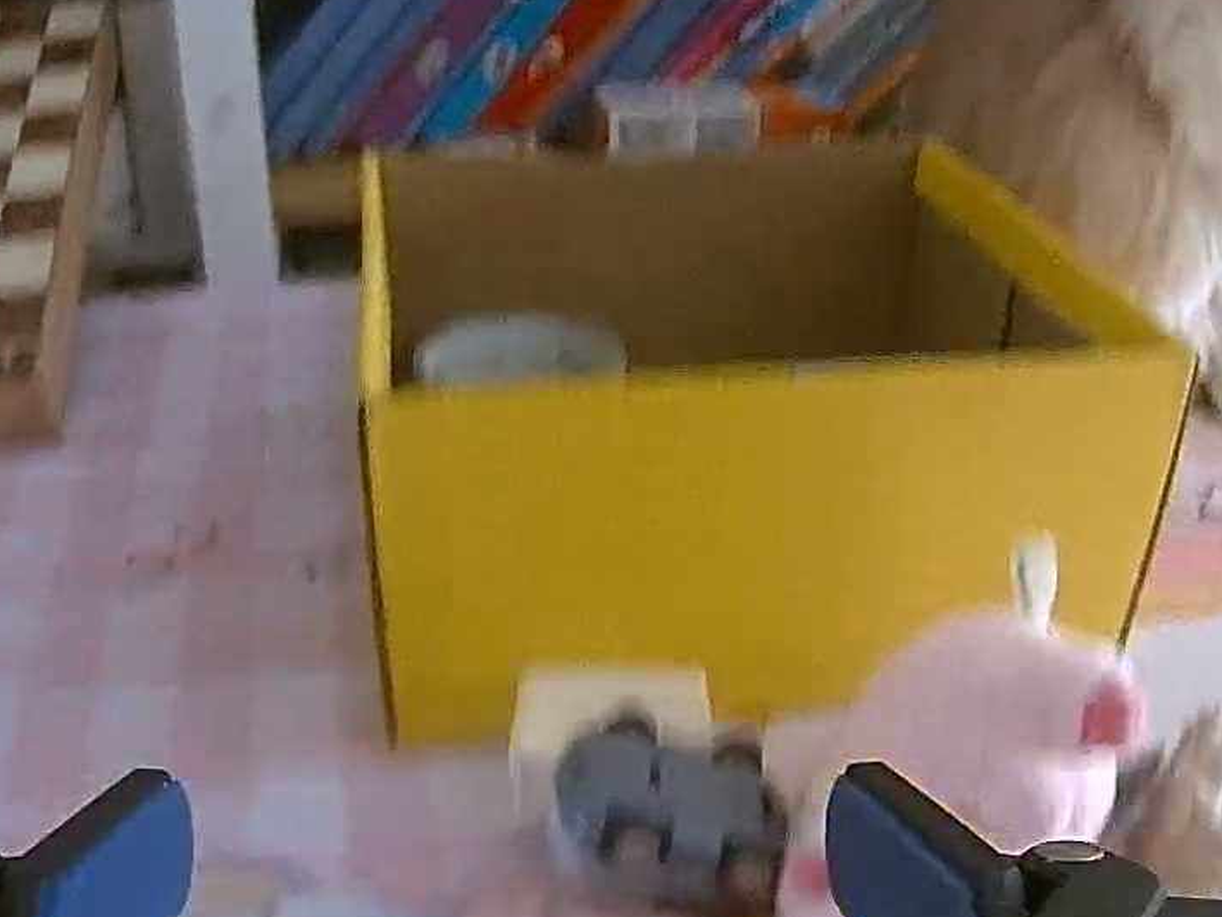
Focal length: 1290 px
### Which side of the image centre is crowded by the pink plush pig, right or left?
right

### Along the camera's left-right direction, which way would the grey toy car have to move to get farther from the furry cat: left or right?
left

### Which side edge of the image does the pink plush pig fail to be nearer to than the furry cat, right or left?
right

### If the only one of the furry cat and the grey toy car left unmoved is the one nearest the lens, is the grey toy car left unmoved?
yes

### If the camera moved only as far as the furry cat is away, would it still fall short of the grey toy car?
no

### If a claw at its widest opening fit the grey toy car with no room to spare, could it pick up the yellow box at (886, 381)?
no

